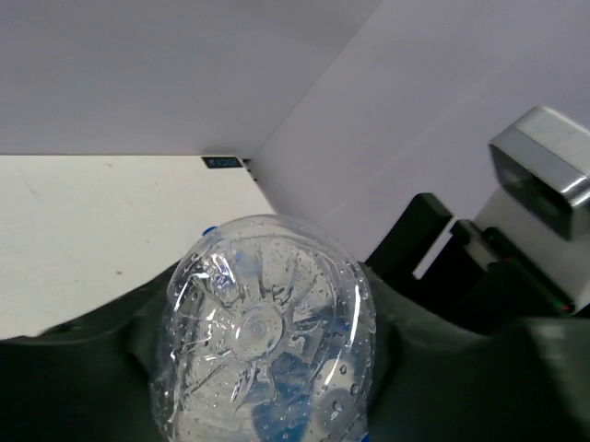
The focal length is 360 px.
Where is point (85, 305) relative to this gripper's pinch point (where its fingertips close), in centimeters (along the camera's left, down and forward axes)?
(24.9, 8.5, 30.1)

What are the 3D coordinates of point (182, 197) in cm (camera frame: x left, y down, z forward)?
(19.4, -5.0, 66.7)

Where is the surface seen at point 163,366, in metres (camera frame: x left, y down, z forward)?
(0.032, 0.037, 0.092)

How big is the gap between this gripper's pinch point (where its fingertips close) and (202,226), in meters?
0.528

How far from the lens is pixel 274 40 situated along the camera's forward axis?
61.3 cm

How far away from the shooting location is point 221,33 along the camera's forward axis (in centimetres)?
53.9

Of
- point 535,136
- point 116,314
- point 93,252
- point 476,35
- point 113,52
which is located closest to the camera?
point 116,314

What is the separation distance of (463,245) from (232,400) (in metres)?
0.144

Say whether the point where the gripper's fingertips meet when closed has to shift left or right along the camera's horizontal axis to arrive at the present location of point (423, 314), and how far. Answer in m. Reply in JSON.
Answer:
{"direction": "right", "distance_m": 0.039}

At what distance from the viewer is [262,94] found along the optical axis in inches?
28.45

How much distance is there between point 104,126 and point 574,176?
59.7 cm

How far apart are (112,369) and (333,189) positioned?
75.5 cm

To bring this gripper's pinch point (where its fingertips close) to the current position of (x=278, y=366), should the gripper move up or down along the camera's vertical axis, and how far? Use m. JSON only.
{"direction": "down", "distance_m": 0.021}

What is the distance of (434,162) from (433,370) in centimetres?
67.8

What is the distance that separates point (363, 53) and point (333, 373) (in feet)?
2.429

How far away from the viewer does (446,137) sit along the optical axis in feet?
2.135

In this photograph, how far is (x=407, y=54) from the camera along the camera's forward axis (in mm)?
668

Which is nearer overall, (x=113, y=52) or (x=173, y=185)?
(x=113, y=52)

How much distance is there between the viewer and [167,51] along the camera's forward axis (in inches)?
20.09

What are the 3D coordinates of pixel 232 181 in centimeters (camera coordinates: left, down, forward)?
(12.1, -9.3, 79.1)

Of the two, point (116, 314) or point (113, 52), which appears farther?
point (113, 52)

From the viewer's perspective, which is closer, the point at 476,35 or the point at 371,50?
the point at 476,35

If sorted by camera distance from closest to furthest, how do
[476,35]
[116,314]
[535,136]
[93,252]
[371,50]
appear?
[116,314], [535,136], [93,252], [476,35], [371,50]

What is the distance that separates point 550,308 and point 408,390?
4.50 inches

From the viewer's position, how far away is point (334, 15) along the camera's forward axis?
645 mm

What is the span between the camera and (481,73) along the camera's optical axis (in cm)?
60.4

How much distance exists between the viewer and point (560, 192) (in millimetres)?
122
